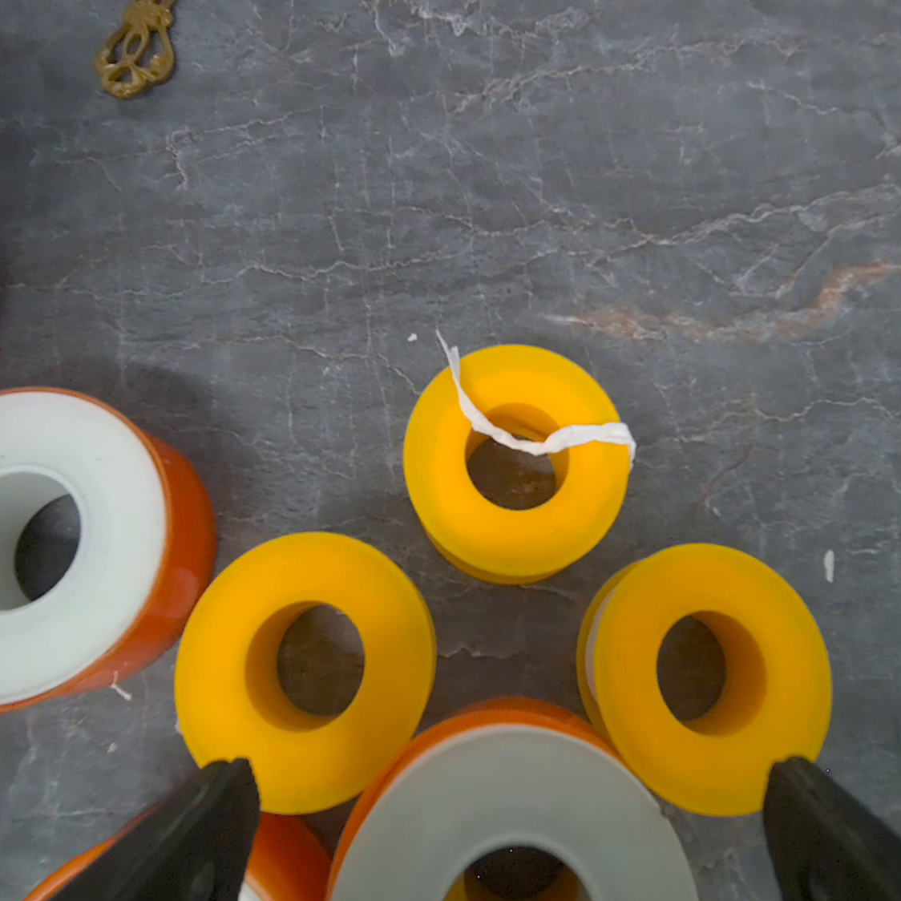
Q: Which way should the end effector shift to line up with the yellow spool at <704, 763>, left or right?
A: From what I can see, right.
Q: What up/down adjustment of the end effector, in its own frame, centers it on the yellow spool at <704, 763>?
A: Move the gripper 2.3 cm down.
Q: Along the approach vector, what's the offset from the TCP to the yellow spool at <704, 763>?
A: It's 2.2 cm.
